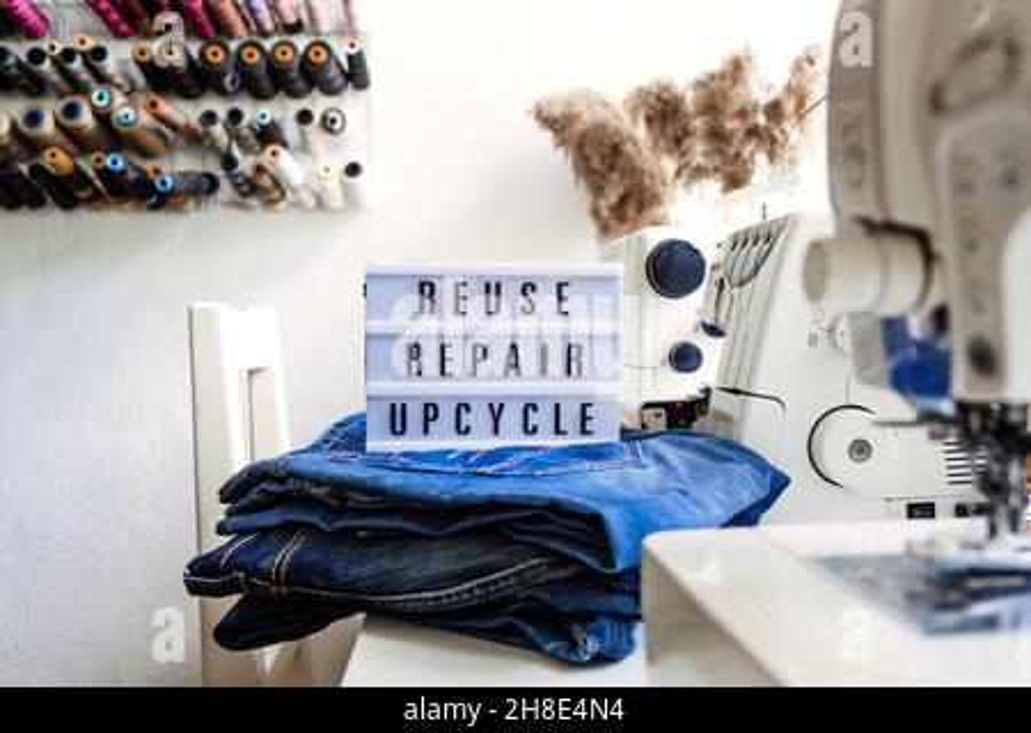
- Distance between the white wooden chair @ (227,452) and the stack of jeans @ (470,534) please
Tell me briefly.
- Roughly 31.7 centimetres.
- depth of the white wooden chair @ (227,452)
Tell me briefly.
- Depth: 119.0 centimetres.
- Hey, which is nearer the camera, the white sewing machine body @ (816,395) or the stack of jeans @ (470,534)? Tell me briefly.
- Closer: the stack of jeans
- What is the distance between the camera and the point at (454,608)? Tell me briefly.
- Depth: 94.9 centimetres.
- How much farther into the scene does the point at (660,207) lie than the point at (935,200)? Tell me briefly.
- Around 94.2 centimetres, I think.
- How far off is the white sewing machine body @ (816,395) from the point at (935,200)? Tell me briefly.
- Approximately 38.9 centimetres.
